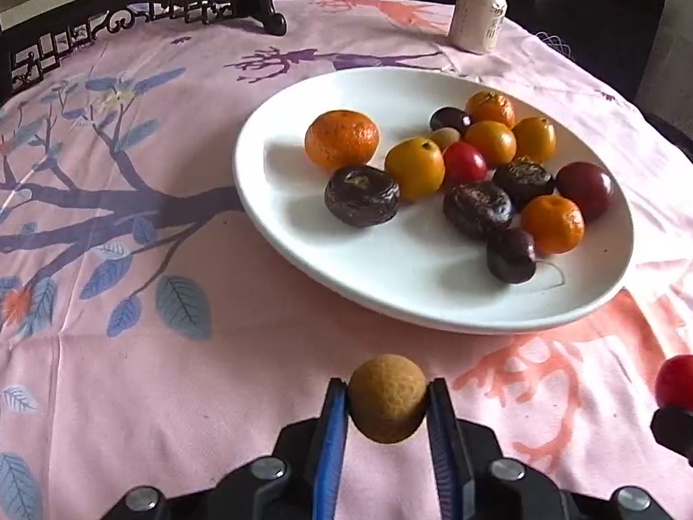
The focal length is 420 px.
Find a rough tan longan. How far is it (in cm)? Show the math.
Pixel: (388, 406)
Edges: (388, 354), (388, 444)
Apparent size = 444 - 354 = 90 px
Physical size ≈ 2.6 cm
Depth = focal length × physical size / apparent size = 420 × 2.6 / 90 = 12.1 cm
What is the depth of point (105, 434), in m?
0.144
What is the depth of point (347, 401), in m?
0.116
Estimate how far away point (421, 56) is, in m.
0.427
